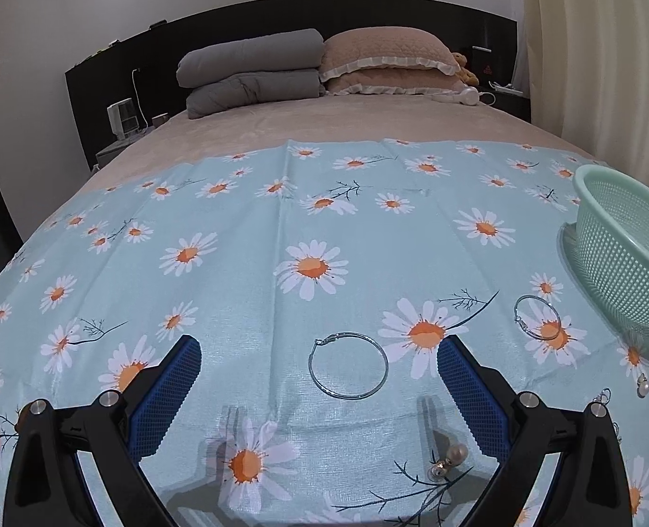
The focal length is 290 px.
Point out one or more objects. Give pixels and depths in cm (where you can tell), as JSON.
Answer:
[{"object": "pearl earring", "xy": [450, 459], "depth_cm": 11.4}, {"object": "daisy cloth", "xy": [242, 278], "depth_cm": 22.2}, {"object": "large silver hoop", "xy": [347, 372]}, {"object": "green mesh basket", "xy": [622, 212]}, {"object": "pink pillow", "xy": [389, 60], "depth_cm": 102.3}]

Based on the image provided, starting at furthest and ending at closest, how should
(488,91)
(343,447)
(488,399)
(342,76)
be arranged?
(488,91)
(342,76)
(343,447)
(488,399)

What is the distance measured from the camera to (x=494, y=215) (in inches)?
10.94

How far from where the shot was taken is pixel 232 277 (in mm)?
224

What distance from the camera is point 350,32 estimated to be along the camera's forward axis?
106.6 cm

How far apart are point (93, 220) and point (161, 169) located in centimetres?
18.8

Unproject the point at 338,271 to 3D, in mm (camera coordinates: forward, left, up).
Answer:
(221, -10, -6)

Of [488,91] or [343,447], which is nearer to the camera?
[343,447]

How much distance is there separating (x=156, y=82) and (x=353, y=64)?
3.734ft

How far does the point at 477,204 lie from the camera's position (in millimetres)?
298

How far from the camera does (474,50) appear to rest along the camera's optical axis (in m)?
1.237

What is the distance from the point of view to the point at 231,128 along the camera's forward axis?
72.3 centimetres

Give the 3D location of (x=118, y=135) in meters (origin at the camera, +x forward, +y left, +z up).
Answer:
(1.164, 1.102, 0.678)

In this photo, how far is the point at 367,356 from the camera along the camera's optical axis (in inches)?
6.47

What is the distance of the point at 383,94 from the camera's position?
42.93 inches

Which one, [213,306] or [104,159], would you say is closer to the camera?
[213,306]

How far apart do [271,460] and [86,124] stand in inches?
87.25

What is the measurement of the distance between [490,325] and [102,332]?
0.968 feet
